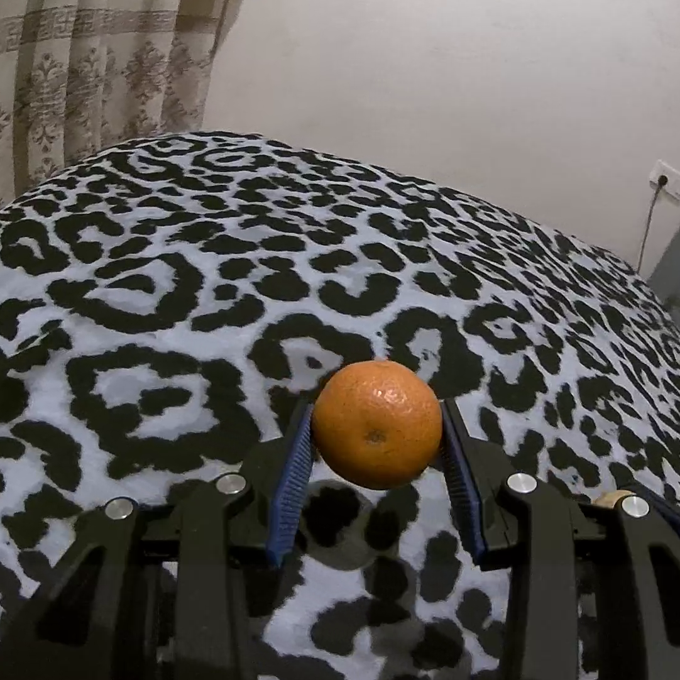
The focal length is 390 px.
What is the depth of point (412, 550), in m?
0.143
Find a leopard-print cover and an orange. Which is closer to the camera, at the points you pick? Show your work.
Leopard-print cover: pixel (141, 320), depth ≈ 18.1 cm
Orange: pixel (374, 422), depth ≈ 10.0 cm
Depths: 10.0 < 18.1
Closer: orange
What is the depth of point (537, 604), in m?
0.046
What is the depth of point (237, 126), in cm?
104.3
